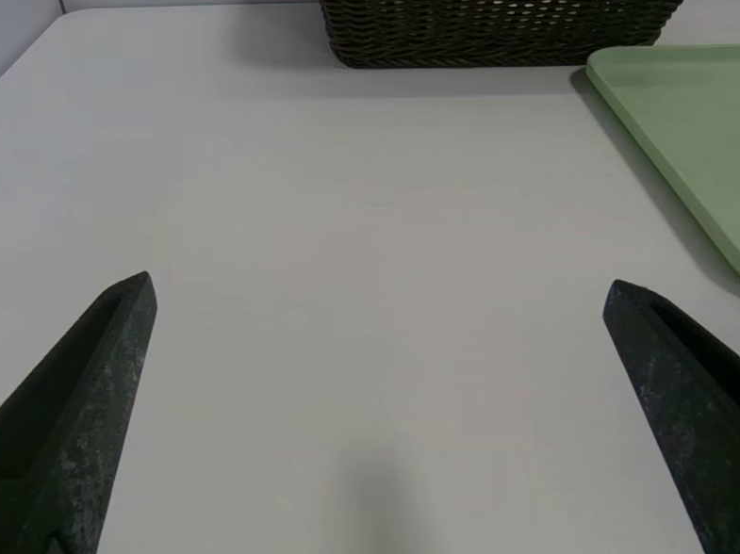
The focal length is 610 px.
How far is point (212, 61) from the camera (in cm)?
46.6
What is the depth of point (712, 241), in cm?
28.6
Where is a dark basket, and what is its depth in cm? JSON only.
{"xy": [411, 16], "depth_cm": 41.4}
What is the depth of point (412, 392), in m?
0.224
